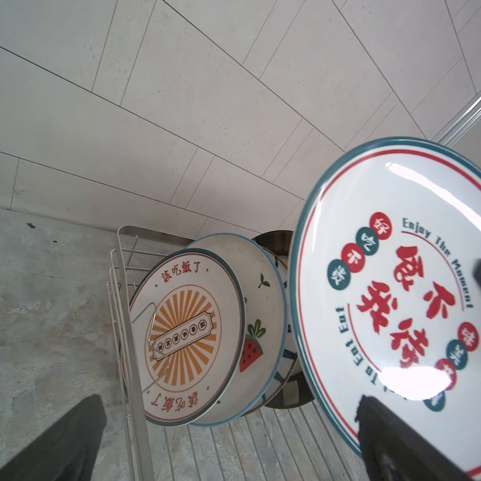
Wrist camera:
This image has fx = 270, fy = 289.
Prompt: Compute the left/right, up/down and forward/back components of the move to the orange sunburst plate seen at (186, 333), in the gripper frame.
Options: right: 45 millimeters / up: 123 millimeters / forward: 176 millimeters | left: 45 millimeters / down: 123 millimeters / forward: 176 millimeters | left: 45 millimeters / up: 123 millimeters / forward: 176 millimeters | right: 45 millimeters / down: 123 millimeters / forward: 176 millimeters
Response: left: 45 millimeters / down: 123 millimeters / forward: 176 millimeters

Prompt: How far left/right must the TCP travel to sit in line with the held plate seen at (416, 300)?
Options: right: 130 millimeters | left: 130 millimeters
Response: right: 130 millimeters

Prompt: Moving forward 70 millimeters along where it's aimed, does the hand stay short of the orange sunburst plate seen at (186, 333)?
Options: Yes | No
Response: Yes

